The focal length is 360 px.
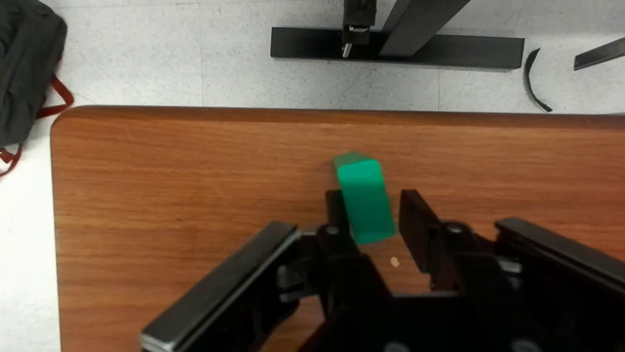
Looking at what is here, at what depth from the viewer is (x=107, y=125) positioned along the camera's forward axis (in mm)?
198

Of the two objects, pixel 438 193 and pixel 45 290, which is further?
pixel 45 290

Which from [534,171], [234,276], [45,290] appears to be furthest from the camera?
[45,290]

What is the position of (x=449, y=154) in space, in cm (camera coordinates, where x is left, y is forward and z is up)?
(-7.2, 18.8, 1.2)

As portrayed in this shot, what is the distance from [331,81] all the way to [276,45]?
0.166m

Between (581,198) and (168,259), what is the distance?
0.227 meters

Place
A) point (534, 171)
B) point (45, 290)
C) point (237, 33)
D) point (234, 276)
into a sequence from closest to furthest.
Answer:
point (234, 276), point (534, 171), point (237, 33), point (45, 290)

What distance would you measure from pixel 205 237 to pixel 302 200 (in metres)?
0.058

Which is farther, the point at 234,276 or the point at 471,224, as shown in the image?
the point at 471,224

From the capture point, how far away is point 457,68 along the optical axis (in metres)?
0.886

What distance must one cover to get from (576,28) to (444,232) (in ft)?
3.365

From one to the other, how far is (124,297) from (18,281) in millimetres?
1207

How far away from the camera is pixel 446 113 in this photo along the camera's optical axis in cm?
19.7

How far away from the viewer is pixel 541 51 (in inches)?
34.66

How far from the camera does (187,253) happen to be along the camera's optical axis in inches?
7.97

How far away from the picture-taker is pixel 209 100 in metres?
0.966

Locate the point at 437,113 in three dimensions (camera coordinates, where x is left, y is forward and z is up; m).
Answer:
(-0.068, 0.196, 0.035)

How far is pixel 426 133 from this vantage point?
0.188m

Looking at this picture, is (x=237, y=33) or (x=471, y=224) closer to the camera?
(x=471, y=224)

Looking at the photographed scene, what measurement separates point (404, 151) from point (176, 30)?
944 mm

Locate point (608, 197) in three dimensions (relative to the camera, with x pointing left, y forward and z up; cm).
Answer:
(-15.6, 18.9, -1.1)

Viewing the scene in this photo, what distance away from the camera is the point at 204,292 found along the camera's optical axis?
95mm

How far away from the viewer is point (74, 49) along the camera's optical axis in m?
0.981
